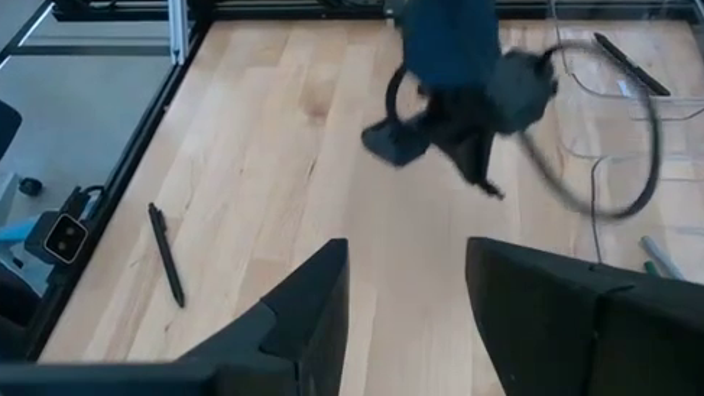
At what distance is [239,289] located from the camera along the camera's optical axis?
495 mm

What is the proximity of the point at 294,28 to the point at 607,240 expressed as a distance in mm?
536

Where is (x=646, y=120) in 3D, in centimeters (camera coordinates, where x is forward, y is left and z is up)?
(54.2, -35.6, 9.3)

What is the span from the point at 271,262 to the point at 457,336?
206 millimetres

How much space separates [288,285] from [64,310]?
53.3cm

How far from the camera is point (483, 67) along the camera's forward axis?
0.935 feet

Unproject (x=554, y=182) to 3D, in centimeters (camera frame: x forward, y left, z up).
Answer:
(51.1, -22.6, 1.7)

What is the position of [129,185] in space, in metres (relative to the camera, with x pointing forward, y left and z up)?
(0.594, 0.278, 0.016)

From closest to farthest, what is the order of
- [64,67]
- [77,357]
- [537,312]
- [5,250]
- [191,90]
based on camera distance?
[537,312], [77,357], [191,90], [5,250], [64,67]

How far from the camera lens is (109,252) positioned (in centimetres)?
54.4

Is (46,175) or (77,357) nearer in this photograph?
(77,357)

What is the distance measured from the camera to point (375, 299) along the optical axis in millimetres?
469

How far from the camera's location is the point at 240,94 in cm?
65.9

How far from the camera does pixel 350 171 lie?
1.835 feet

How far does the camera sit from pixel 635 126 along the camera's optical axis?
0.538 m

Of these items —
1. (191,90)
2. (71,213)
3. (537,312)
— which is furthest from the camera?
(191,90)

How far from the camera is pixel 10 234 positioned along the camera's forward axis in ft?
4.779

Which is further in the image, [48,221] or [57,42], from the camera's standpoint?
[57,42]

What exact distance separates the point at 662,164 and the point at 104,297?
0.630 meters

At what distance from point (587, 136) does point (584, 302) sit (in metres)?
0.544

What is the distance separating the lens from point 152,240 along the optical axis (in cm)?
54.4

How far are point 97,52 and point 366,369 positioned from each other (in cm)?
227.6

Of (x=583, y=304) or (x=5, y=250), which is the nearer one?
(x=583, y=304)
